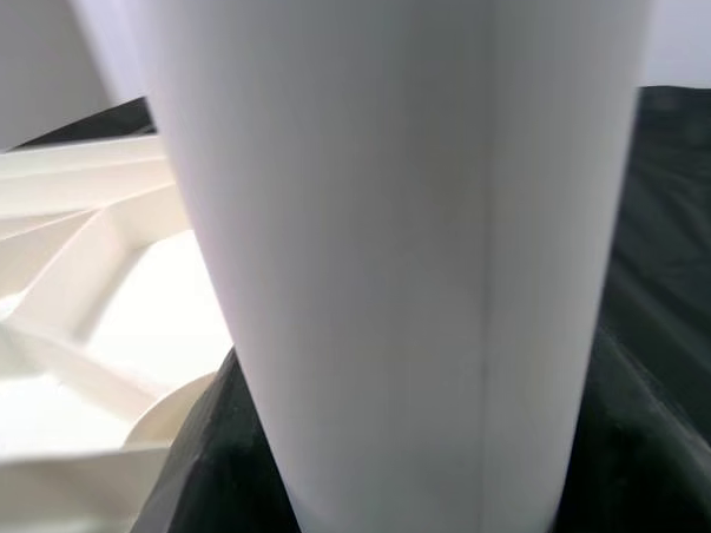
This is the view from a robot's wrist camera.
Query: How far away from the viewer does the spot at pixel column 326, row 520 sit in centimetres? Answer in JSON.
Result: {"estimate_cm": 6.0}
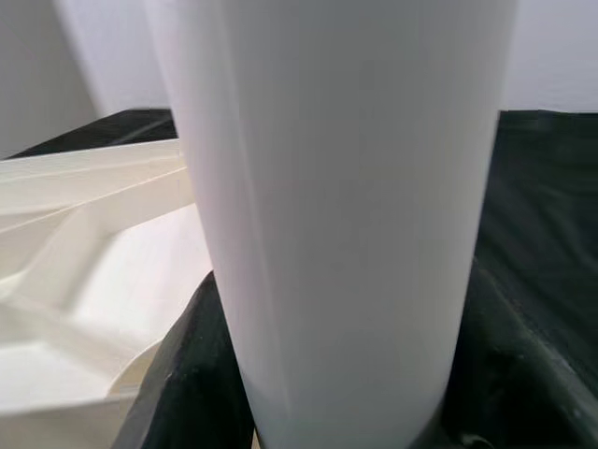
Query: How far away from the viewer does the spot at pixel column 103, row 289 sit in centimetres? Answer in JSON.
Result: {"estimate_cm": 22.9}
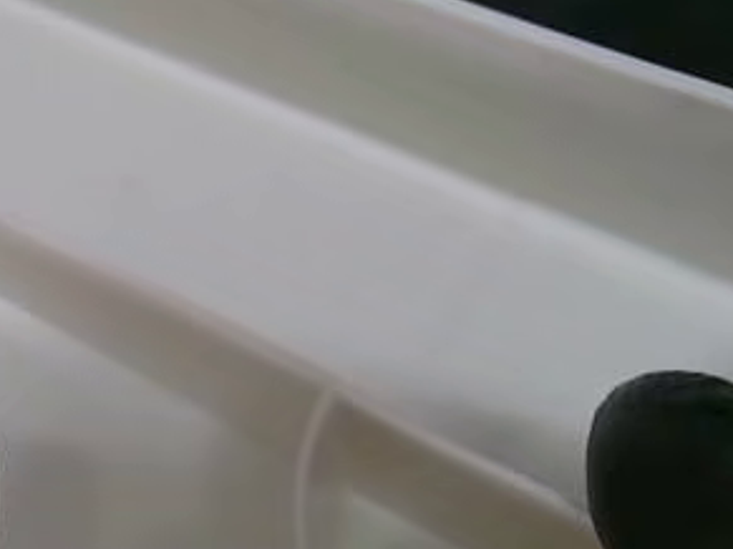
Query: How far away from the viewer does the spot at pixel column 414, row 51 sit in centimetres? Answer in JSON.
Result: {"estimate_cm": 14.1}
